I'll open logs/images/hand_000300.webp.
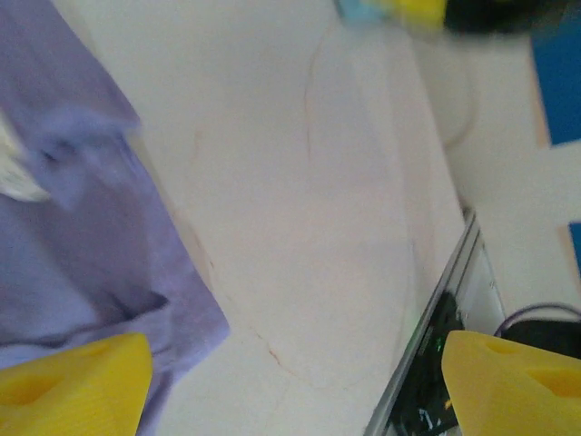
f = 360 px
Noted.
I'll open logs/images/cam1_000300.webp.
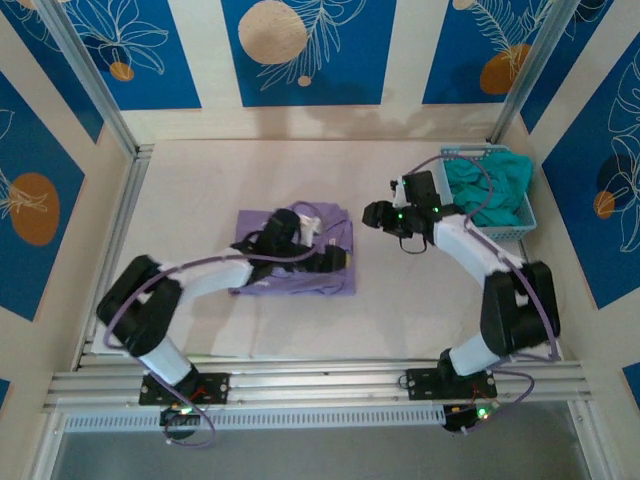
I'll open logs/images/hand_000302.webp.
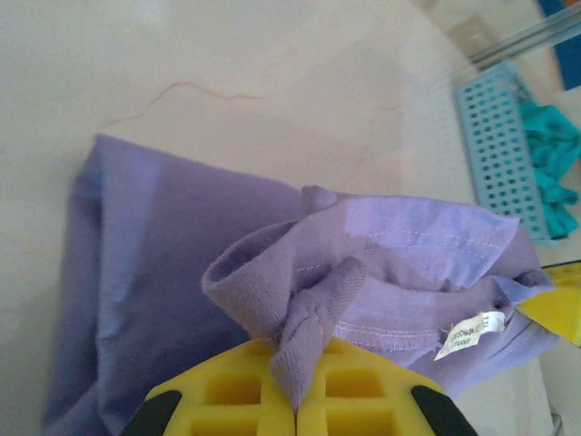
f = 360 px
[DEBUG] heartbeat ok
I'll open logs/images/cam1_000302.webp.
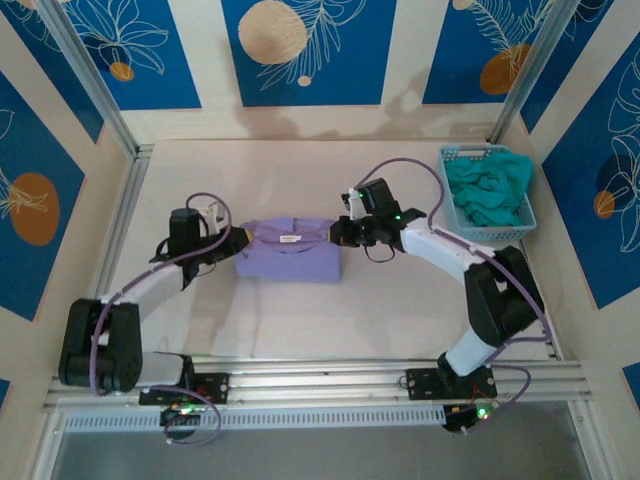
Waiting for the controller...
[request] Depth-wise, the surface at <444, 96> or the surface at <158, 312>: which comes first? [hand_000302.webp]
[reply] the surface at <158, 312>
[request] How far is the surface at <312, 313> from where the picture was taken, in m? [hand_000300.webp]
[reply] 0.264 metres
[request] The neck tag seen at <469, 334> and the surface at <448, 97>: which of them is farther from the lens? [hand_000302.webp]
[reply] the surface at <448, 97>
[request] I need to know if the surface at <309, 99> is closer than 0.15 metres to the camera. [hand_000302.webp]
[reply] no
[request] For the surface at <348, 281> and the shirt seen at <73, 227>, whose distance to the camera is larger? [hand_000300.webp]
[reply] the surface at <348, 281>
